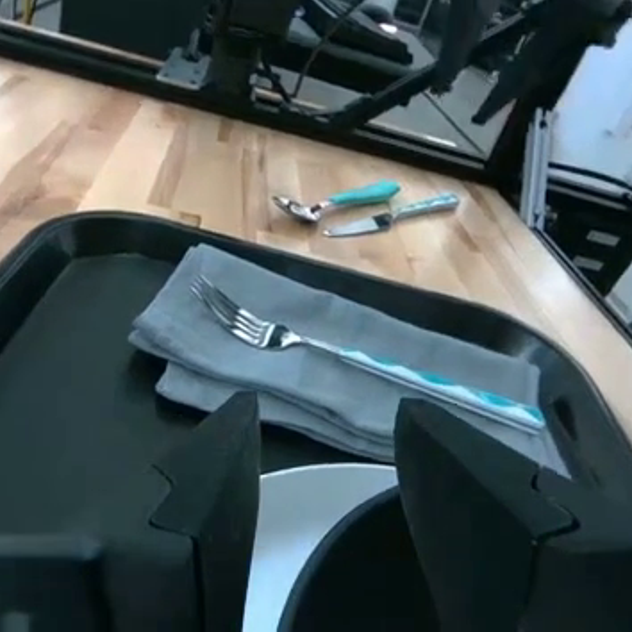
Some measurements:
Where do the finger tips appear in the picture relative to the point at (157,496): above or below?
In the picture, the finger tips are above the point at (157,496).

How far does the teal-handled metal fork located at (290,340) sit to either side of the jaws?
To line the gripper up with the teal-handled metal fork located at (290,340), it needs to move 0.003 m left.

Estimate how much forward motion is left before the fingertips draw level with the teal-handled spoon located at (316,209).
The approach-axis offset between the TCP and the teal-handled spoon located at (316,209) is 0.426 m.

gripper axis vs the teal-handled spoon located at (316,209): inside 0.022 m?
no

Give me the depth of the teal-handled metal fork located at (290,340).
The distance between the camera and the teal-handled metal fork located at (290,340) comes out to 0.338 m.

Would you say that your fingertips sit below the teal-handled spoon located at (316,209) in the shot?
Yes.

